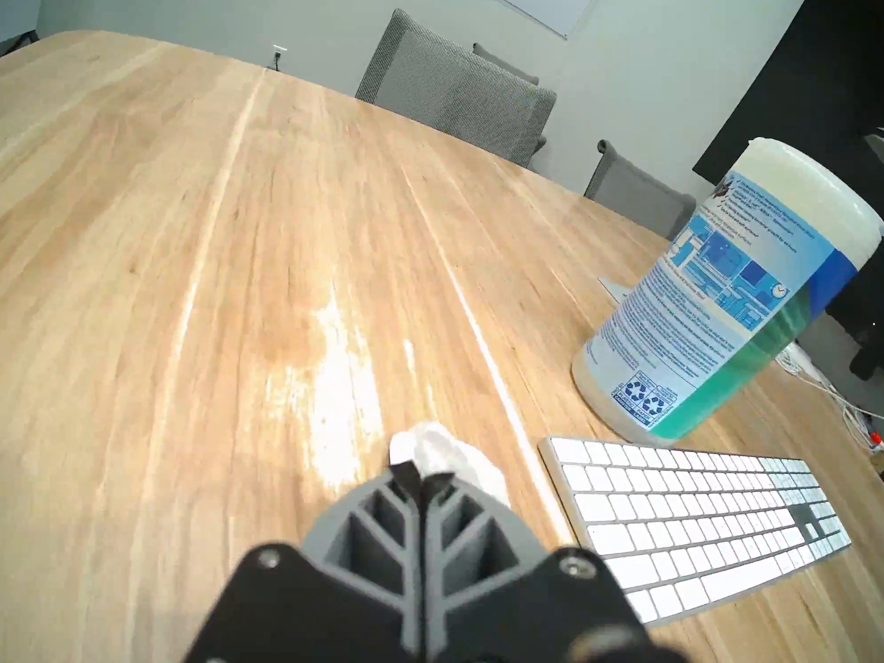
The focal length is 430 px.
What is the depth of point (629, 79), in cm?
188.1
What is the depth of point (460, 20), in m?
2.15
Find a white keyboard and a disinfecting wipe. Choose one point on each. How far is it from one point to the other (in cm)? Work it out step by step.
White keyboard: pixel (693, 530), depth: about 26.0 cm
Disinfecting wipe: pixel (780, 236), depth: about 21.7 cm
Difference in the image plane: about 18.3 cm
Depth difference = 26.0 - 21.7 = 4.3 cm
Straight-line distance = sqrt(difference in the image plane^2 + depth difference^2) = sqrt(18.3^2 + 4.3^2) = 18.8 cm
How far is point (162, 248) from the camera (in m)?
0.25
